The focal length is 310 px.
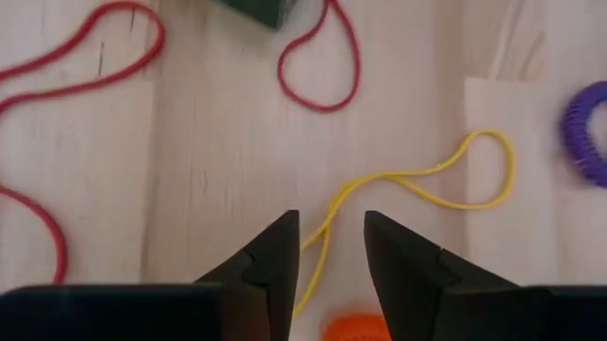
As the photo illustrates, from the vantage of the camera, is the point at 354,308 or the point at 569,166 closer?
the point at 354,308

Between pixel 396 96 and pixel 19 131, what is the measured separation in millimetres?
151

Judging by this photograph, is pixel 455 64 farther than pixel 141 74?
Yes

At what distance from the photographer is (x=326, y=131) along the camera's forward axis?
13.2cm

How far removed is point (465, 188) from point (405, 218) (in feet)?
0.10

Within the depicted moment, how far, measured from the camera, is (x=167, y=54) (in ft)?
0.41

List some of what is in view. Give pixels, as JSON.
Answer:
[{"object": "orange coil", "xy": [356, 328]}]

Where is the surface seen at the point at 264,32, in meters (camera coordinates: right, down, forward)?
(-0.018, -0.060, 0.131)

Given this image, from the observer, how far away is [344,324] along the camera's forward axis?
0.403ft

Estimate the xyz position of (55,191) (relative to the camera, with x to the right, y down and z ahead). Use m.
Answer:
(-0.094, 0.007, 0.114)

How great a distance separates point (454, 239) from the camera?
13.6 centimetres

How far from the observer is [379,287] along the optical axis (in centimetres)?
9.1

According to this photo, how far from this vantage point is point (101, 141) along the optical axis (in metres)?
0.12

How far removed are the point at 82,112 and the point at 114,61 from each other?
24mm

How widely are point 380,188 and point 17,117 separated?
14.4cm

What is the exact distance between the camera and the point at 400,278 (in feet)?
0.25

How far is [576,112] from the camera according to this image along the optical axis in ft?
0.49
